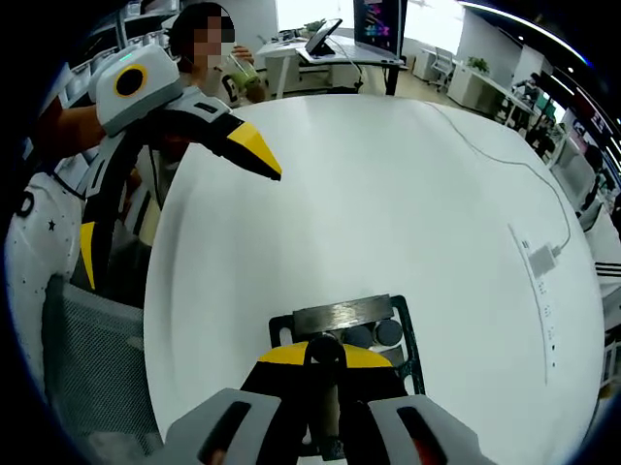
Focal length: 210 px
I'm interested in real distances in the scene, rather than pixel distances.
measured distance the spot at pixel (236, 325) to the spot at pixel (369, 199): 216 mm
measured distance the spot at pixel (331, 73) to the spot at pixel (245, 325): 2773 mm
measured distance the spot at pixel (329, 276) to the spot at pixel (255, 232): 100 mm
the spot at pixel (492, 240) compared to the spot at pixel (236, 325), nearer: the spot at pixel (236, 325)
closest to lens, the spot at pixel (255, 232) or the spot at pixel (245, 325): the spot at pixel (245, 325)
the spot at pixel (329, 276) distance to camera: 210 mm
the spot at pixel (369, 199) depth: 256 mm
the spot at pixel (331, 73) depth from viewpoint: 1852 mm
